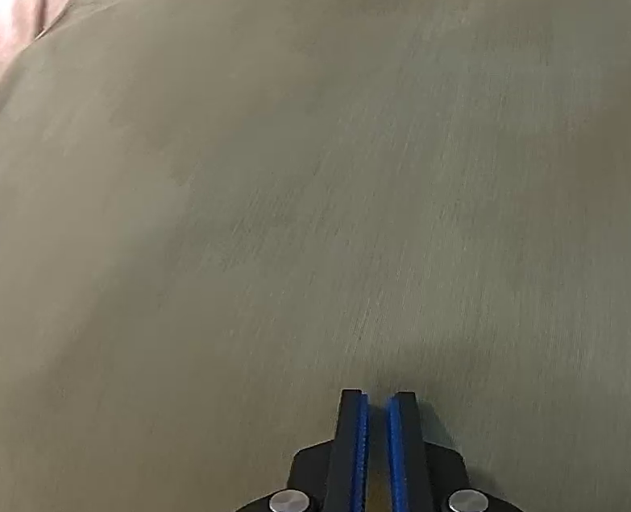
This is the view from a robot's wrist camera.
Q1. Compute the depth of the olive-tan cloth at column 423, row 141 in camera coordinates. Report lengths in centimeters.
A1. About 15.4 centimetres from the camera.

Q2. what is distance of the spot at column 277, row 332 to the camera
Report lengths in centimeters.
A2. About 14.6 centimetres.

